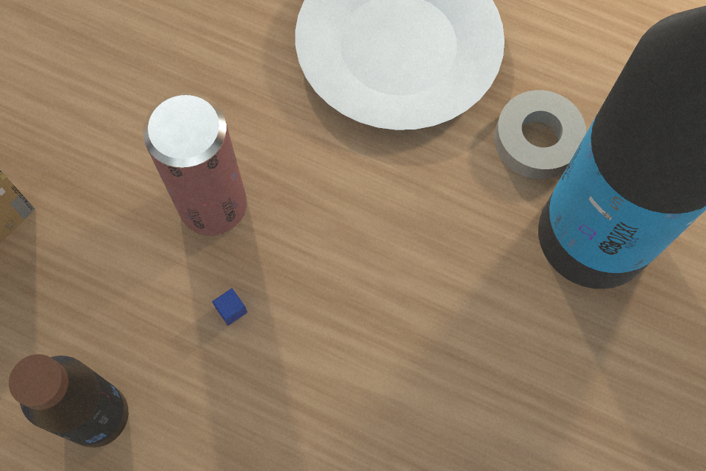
the camera and pixel 502,160 less than 1700 millimetres apart? True or false?
=> True.
the camera and the can @ 196,162 less than 240 millimetres apart? True or false?
=> False.
the camera and the bottle @ 68,399 less than 300 millimetres apart? True or false?
=> False.
the camera and pixel 49,418 less than 1000 millimetres apart? True or false?
=> True.
the camera and the plate @ 400,57 less than 1000 millimetres apart? True or false?
=> True.
the camera and pixel 204,159 less than 820 millimetres apart? True or false?
=> True.
